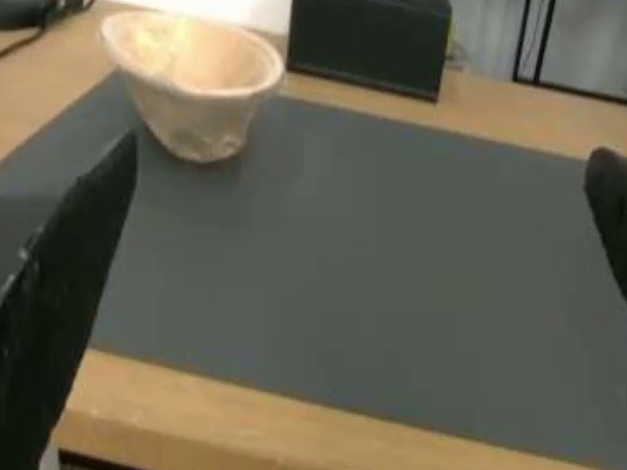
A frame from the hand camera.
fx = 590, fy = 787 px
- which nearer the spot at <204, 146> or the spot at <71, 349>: the spot at <71, 349>
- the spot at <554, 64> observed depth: 295.6 cm
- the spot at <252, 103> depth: 46.6 cm
